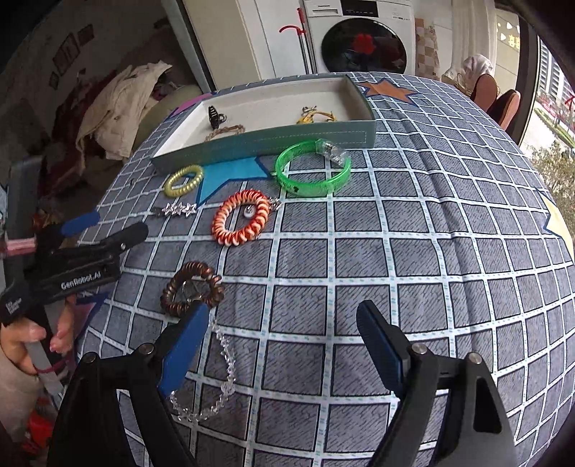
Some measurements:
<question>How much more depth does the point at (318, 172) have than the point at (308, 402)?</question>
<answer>Approx. 10.3 centimeters.</answer>
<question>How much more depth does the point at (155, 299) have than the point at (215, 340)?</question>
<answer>Approx. 2.7 centimeters.</answer>
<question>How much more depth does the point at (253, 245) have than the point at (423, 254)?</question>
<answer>Approx. 3.7 centimeters.</answer>
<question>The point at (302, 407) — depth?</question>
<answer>Approx. 10.9 centimeters.</answer>
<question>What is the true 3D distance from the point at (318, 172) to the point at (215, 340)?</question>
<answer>Approx. 17.9 centimeters.</answer>
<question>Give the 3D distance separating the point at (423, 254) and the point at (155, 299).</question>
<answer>Approx. 22.6 centimeters.</answer>
